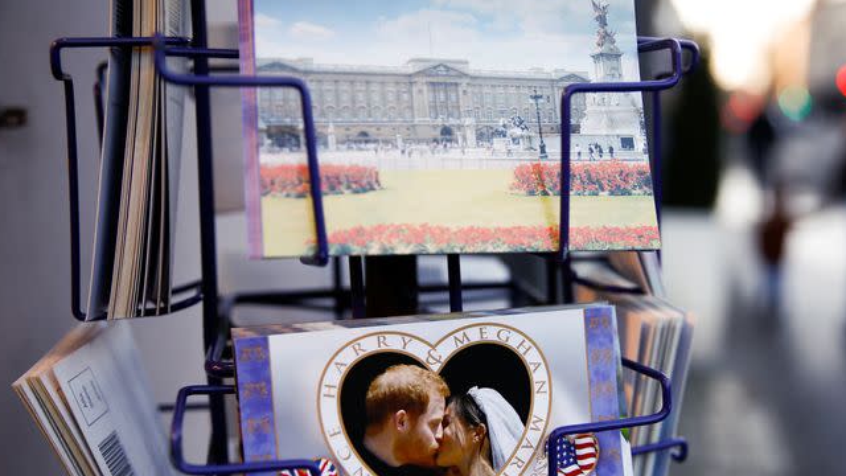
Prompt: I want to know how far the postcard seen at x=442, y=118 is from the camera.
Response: 50 centimeters

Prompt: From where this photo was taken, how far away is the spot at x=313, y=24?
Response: 50 centimeters

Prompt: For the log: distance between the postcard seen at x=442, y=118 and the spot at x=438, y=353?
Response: 9 centimeters

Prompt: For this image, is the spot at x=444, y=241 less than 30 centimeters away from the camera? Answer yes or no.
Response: no

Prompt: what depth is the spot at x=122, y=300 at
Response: 51 centimeters

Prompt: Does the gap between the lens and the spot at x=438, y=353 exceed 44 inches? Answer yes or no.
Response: no

